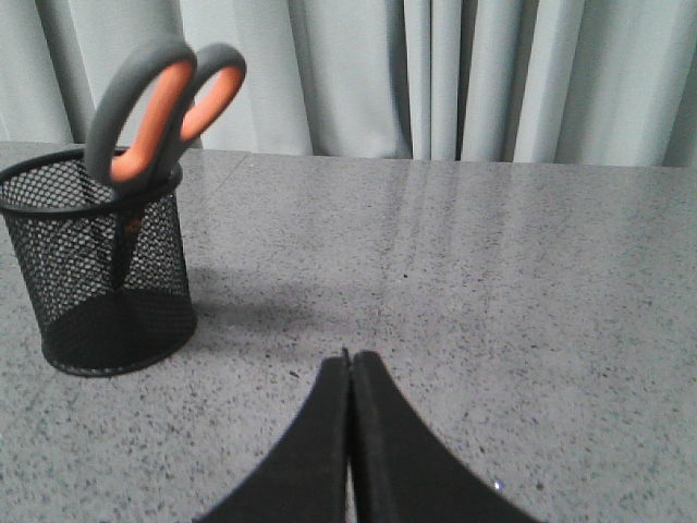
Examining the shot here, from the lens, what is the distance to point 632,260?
0.389 m

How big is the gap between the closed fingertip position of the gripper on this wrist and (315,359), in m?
0.176

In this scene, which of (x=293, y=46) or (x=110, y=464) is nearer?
(x=110, y=464)

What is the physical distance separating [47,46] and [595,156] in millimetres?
621

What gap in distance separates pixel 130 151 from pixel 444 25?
41.3 cm

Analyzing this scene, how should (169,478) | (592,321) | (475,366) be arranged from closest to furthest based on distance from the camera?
(169,478), (475,366), (592,321)

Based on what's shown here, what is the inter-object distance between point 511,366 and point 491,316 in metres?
0.046

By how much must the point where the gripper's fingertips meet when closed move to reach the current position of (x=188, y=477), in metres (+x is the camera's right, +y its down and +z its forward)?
(-0.068, 0.062, 0.106)

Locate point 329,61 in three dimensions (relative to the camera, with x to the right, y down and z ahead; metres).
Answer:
(-0.025, -0.209, 0.592)

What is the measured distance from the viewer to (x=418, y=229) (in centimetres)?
43.4

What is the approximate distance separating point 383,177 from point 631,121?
270 millimetres

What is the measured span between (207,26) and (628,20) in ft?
1.388

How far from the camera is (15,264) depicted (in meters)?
0.376

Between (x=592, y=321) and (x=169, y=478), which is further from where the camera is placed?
(x=592, y=321)

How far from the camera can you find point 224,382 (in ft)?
0.896

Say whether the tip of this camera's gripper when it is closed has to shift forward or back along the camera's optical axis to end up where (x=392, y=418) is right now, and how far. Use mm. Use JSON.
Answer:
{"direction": "back", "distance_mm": 32}

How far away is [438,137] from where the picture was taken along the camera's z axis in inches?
23.36

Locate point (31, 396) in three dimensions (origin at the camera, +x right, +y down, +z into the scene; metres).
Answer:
(-0.157, 0.071, 0.263)

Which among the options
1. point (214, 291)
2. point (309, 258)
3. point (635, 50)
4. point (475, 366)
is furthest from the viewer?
point (635, 50)

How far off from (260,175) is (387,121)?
0.171 metres

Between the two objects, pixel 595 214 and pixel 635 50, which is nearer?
pixel 595 214

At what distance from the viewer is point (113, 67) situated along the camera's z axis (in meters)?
0.583

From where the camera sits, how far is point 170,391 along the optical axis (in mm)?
267

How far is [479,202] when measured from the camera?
485 mm

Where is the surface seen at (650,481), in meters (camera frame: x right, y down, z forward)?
(0.124, 0.096, 0.223)

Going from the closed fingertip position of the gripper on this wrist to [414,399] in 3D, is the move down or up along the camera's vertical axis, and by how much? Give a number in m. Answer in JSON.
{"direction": "down", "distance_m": 0.042}

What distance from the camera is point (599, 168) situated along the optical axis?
56.5cm
